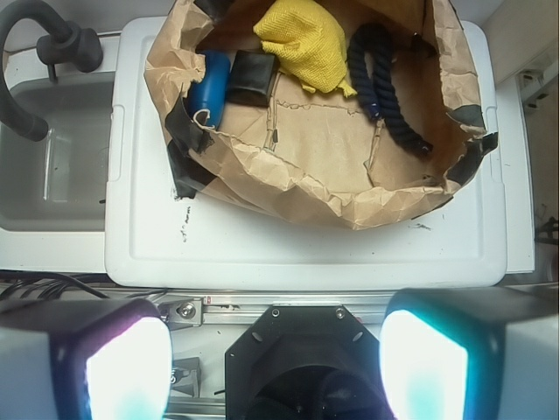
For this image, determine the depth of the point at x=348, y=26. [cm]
around 28.8 centimetres

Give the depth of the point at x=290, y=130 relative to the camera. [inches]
around 11.2 inches

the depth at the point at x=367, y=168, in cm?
around 28.1 centimetres

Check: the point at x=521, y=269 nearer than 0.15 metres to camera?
no

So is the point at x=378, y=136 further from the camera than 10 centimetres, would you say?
yes

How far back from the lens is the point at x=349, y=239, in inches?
around 11.1 inches

